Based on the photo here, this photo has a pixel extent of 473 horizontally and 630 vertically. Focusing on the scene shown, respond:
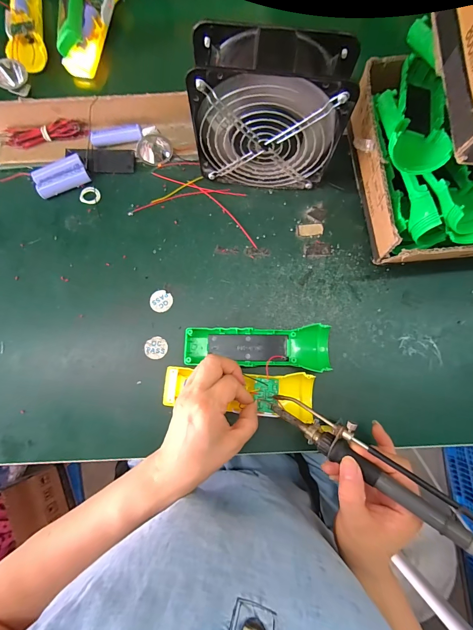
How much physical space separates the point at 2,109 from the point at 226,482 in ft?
1.683

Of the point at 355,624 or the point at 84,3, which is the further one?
the point at 84,3

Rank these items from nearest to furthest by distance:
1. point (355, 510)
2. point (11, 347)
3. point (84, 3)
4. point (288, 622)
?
point (288, 622), point (355, 510), point (11, 347), point (84, 3)

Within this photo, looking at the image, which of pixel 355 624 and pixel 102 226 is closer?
pixel 355 624

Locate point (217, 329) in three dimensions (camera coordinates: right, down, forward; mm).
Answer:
(-22, 16, 344)

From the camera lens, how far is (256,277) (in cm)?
37.1

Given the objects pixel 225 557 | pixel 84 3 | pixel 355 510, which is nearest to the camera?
pixel 225 557

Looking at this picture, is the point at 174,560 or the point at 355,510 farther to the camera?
the point at 355,510

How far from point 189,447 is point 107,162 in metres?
0.369

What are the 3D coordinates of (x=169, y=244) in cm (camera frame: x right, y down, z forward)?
(-8.5, -9.0, 38.2)

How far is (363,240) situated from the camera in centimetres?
37.7

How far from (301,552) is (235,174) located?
37.7cm

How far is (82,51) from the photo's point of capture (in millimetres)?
422

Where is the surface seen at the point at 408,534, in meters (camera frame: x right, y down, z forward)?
(0.134, 0.172, 0.234)

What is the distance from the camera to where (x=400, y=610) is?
0.249 meters

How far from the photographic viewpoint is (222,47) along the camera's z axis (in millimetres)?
274

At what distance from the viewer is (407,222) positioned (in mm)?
294

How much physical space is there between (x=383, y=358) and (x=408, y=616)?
0.747 ft

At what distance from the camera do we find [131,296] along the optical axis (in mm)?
368

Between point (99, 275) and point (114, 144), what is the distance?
17.9 cm

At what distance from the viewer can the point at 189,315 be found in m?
0.363

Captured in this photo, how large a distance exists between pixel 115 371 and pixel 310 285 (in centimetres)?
25.5

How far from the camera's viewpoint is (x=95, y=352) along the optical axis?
0.358 m
